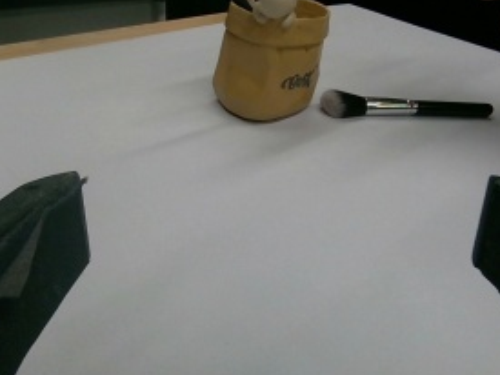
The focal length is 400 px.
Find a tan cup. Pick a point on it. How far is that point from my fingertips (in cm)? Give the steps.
Where the fingertips would meet: pixel (274, 194), depth ≈ 11.4 cm
Tan cup: pixel (268, 66), depth ≈ 27.6 cm
Forward = object depth - fingertip depth = 27.6 - 11.4 = 16.2 cm
Right of the fingertips ≈ 0.9 cm
Down from the fingertips ≈ -7.8 cm
Total distance = sqrt(forward^2 + right^2 + down^2) = sqrt(16.2^2 + 0.9^2 + (-7.8)^2) = 18.0 cm
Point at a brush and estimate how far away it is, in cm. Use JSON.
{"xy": [342, 104], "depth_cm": 31.5}
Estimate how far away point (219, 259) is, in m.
0.192
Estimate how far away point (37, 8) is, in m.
1.461
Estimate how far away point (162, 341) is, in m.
0.156
